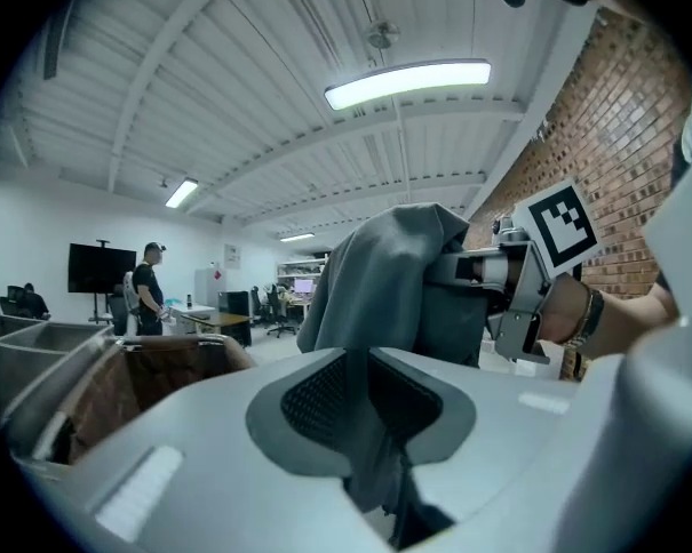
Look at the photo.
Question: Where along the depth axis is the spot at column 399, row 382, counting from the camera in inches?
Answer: 2.8 inches

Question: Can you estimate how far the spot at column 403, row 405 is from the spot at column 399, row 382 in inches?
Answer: 0.5 inches

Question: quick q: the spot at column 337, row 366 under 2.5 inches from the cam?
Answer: No

